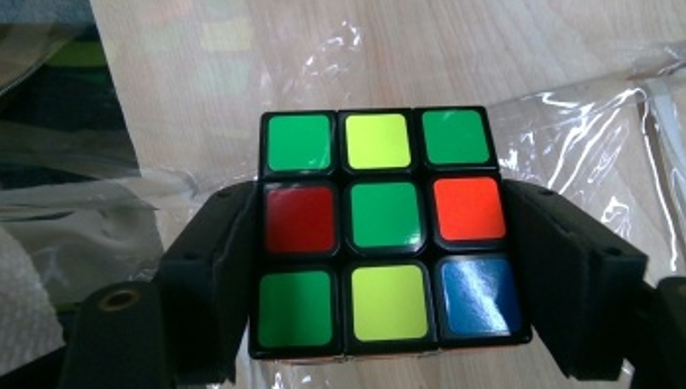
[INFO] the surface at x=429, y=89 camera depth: 8.8 inches
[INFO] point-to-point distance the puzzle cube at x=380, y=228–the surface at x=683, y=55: 8.7 inches
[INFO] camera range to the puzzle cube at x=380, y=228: 3.7 inches
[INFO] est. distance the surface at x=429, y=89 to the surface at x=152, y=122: 5.9 inches
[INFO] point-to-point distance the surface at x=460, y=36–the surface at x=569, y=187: 3.8 inches
